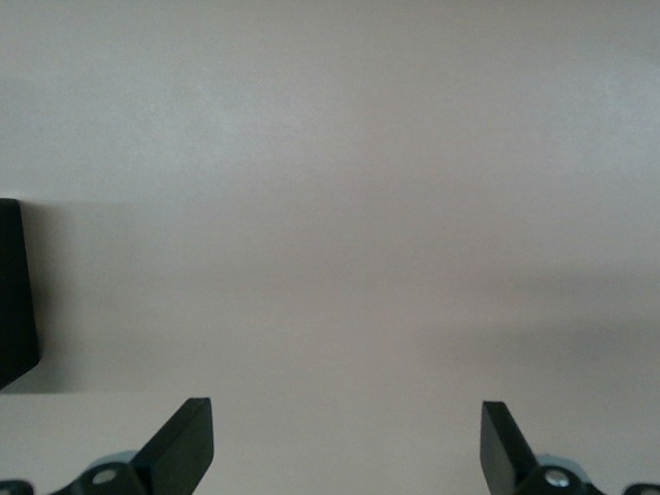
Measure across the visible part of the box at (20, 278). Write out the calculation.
Real size ≈ 21.0 cm
Endpoints: (20, 206), (20, 375)
Apparent size = 375 − 206 = 169 px
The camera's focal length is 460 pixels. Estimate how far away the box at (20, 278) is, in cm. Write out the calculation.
Depth = focal length × real size ÷ apparent size = 460 × 21.0 ÷ 169 = 57.2 cm
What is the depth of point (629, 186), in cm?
56.2
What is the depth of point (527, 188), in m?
0.564
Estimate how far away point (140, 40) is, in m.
0.542
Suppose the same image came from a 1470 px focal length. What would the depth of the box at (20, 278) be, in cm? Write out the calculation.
Depth = focal length × real size ÷ apparent size = 1470 × 21.0 ÷ 169 = 182.7 cm
